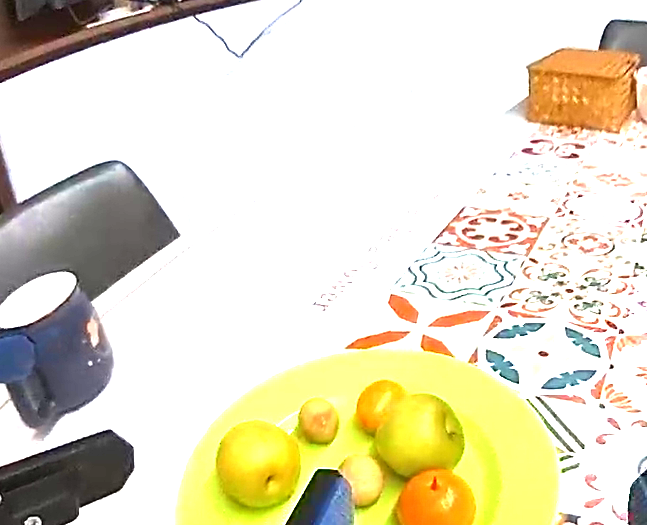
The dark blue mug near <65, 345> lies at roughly 16.6 inches from the camera.
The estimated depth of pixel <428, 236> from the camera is 23.2 inches.
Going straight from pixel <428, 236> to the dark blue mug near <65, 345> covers 14.3 inches.
